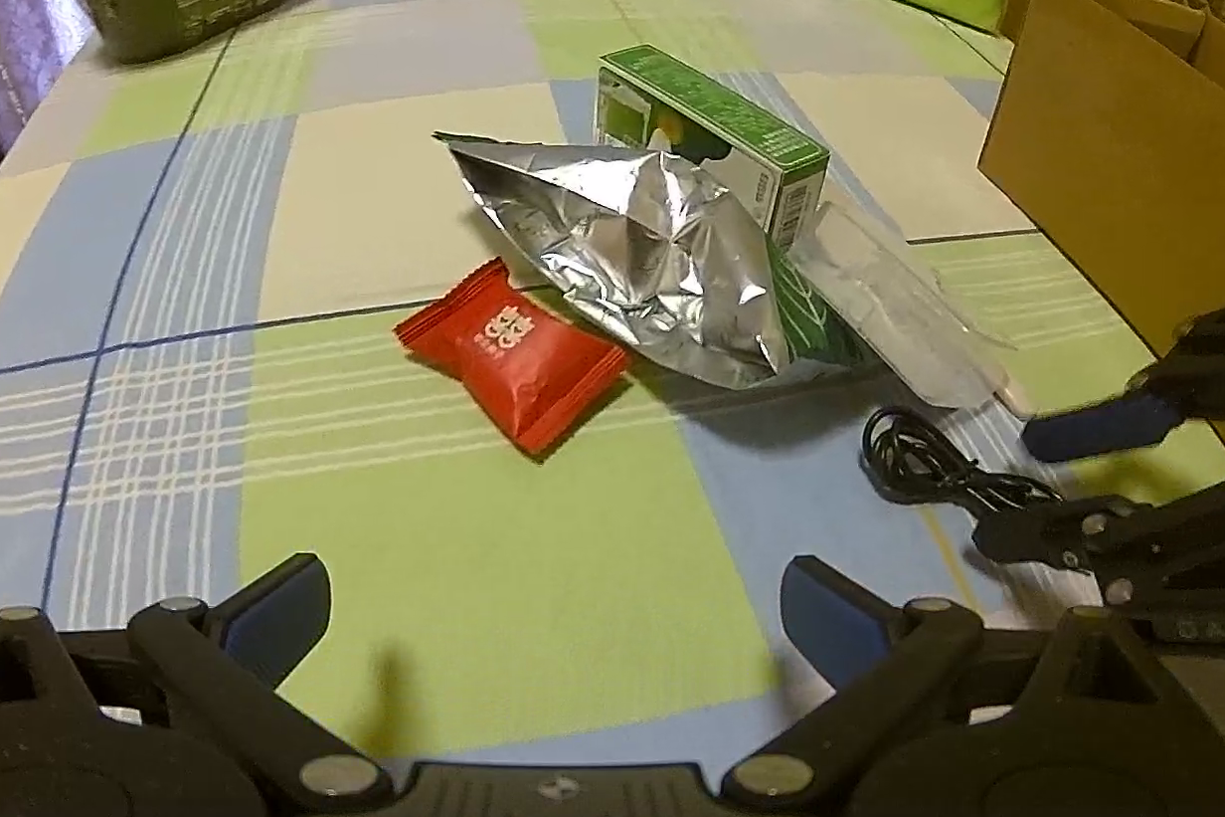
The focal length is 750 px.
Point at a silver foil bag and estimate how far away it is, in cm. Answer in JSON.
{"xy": [648, 248], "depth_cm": 25.1}
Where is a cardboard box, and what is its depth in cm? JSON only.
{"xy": [1145, 185], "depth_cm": 25.3}
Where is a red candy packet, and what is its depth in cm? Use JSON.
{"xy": [532, 369], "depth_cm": 23.9}
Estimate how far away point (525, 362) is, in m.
0.240
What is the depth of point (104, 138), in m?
0.373
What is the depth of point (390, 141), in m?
0.359
